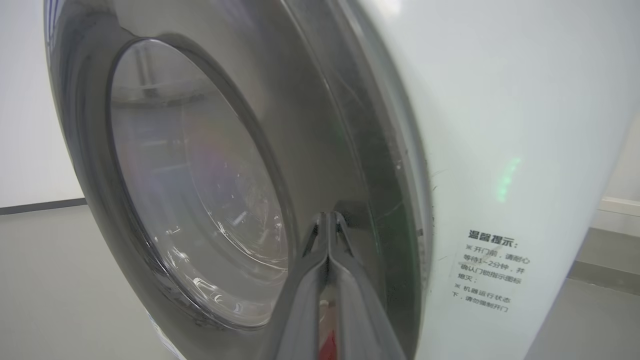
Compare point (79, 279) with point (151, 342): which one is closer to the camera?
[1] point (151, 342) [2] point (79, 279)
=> 1
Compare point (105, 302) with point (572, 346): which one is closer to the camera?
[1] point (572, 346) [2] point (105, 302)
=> 1
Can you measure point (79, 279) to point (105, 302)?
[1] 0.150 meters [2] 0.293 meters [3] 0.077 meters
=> 1
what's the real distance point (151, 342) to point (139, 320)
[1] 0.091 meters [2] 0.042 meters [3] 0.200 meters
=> 1
